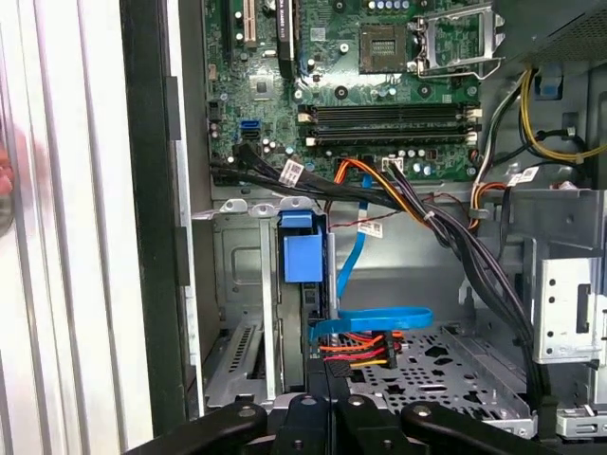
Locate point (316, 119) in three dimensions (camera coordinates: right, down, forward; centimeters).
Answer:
(1.3, -9.8, 33.1)

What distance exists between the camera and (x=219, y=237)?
36.2 cm

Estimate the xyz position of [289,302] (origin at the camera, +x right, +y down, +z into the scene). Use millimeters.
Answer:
(-7, 41, 218)

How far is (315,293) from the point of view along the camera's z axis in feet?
0.713

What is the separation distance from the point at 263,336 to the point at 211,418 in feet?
0.784

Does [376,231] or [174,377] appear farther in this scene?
[376,231]

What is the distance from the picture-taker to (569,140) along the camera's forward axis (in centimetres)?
35.1

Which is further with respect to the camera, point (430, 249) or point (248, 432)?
point (430, 249)

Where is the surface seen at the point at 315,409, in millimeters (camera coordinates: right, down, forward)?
(4, 52, 111)

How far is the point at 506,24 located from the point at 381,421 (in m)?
0.333

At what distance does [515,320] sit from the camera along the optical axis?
244 millimetres

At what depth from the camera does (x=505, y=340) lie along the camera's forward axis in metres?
0.316

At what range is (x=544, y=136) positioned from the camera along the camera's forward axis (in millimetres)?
351

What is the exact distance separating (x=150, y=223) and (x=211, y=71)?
199 mm

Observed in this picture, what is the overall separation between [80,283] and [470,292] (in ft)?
1.204

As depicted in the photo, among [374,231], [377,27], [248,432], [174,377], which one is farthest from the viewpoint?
[377,27]

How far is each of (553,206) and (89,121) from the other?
39.5 cm

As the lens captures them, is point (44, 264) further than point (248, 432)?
Yes

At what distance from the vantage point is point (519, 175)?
28.3cm

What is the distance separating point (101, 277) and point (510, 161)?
412 mm

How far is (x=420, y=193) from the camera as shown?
353 millimetres

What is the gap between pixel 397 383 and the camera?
0.279 meters

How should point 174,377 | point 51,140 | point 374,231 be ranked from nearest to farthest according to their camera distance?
1. point 174,377
2. point 374,231
3. point 51,140
